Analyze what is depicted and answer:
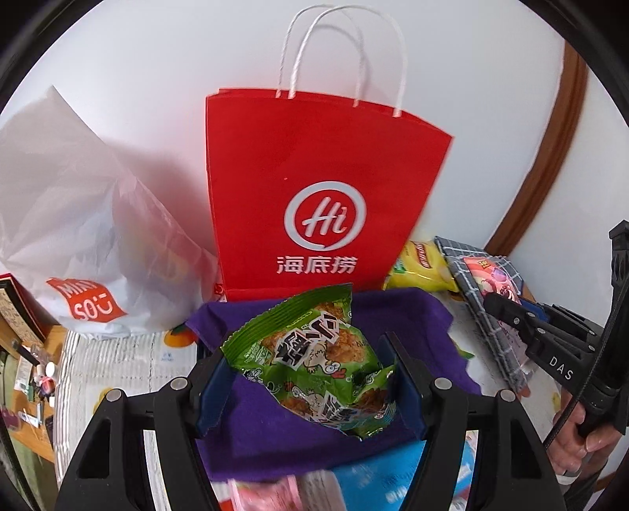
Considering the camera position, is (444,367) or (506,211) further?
(506,211)

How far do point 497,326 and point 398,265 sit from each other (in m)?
0.218

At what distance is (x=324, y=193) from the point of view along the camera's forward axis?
0.719 feet

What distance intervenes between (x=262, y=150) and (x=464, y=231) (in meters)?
0.522

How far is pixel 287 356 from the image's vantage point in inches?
3.48

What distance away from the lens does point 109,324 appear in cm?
21.6

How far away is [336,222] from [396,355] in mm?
178

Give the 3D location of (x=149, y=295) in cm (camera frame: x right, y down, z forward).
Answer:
(-16.8, 2.3, 21.3)

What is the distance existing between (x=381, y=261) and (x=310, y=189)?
0.142m

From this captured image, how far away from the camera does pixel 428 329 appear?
1.081ft

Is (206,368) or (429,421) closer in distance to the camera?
(429,421)

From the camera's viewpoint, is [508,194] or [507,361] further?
[508,194]

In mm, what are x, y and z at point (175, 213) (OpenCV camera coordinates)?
(-189, -84, 296)

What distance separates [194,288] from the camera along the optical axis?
11.00 inches

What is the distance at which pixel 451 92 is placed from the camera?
23.8cm

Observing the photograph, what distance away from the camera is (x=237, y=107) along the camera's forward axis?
5.61 inches

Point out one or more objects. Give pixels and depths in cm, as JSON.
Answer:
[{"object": "purple cloth tray", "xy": [409, 314], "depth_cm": 35.3}, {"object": "red paper bag", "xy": [314, 188], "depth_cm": 21.3}, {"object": "green crinkled snack packet", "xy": [314, 365], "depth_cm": 8.3}]

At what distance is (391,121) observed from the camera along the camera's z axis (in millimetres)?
171
